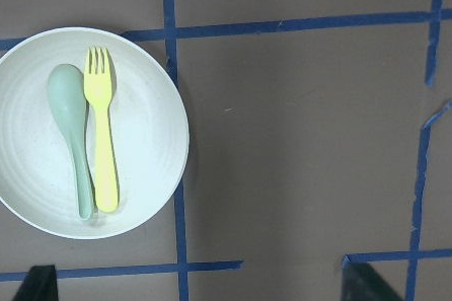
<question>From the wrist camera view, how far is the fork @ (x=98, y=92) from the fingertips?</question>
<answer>roughly 299 mm</answer>
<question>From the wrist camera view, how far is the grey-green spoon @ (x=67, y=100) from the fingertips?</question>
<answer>roughly 306 mm</answer>
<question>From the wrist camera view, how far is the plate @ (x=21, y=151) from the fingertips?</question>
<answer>roughly 338 mm</answer>
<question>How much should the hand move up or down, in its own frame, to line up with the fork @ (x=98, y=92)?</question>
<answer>44 mm up</answer>
